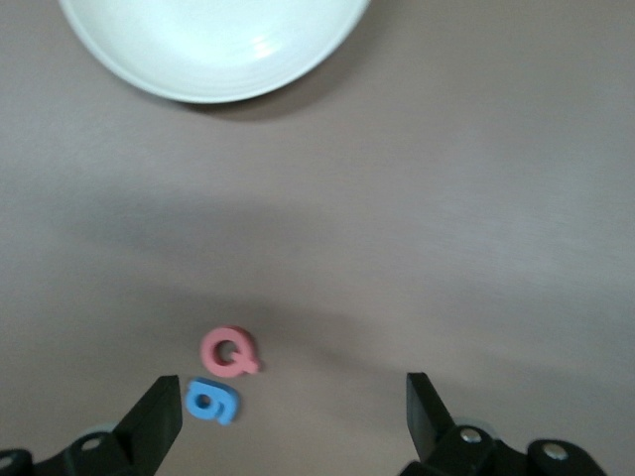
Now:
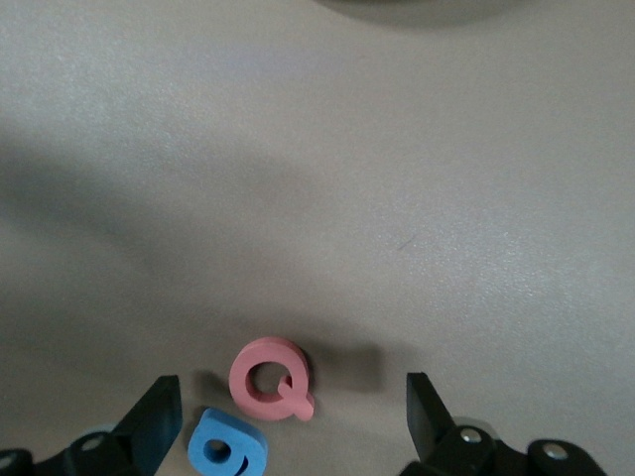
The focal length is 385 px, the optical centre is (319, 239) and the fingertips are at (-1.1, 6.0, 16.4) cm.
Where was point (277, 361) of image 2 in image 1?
[230, 340]
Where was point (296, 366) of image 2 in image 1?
[242, 342]
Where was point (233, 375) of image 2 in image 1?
[202, 351]
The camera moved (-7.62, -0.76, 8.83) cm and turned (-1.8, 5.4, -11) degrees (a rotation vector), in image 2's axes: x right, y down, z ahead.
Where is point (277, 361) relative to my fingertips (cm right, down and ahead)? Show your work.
Same point in image 1: (230, 340)
Lens distortion: small
Without the rotation = (230, 340) rotated by (1.8, -5.4, 11) degrees = (175, 307)
Shift in x = 175 - 277 = -102 px
Pixels from centre = 175 - 319 = -144 px
Depth = (focal length * move right - pixels from centre * move ahead) / shift = (385 * (-7.62) - (-144) * 8.83) / (-102) = (-2933.7 - (-1271.52)) / (-102) = -1662.18 / (-102) = 16.3 cm
Right of the camera = (x - centre x) * depth / focal length = (277 - 319) * 16.3 / 385 = -1.8 cm
Down from the camera = (y - centre y) * depth / focal length = (361 - 239) * 16.3 / 385 = 5.2 cm
Offset = (right, down, depth) - fingertips = (-1.8, 5.2, 16.3) - (-1.1, 6.0, 16.4) = (-0.7, -0.8, -0.1) cm
Between the fingers? yes
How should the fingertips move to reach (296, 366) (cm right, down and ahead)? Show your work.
Same point in image 1: (242, 342)
Lens distortion: small
Without the rotation = (242, 342) rotated by (1.8, -5.4, 11) degrees = (187, 311)
Shift in x = 187 - 296 = -109 px
Pixels from centre = 187 - 319 = -132 px
Depth = (focal length * move right - pixels from centre * move ahead) / shift = (385 * (-7.62) - (-132) * 8.83) / (-109) = (-2933.7 - (-1165.56)) / (-109) = -1768.14 / (-109) = 16.2 cm
Right of the camera = (x - centre x) * depth / focal length = (296 - 319) * 16.2 / 385 = -1.0 cm
Down from the camera = (y - centre y) * depth / focal length = (366 - 239) * 16.2 / 385 = 5.3 cm
Offset = (right, down, depth) - fingertips = (-1.0, 5.3, 16.2) - (-1.1, 6.0, 16.4) = (0.1, -0.7, -0.2) cm
Between the fingers? yes
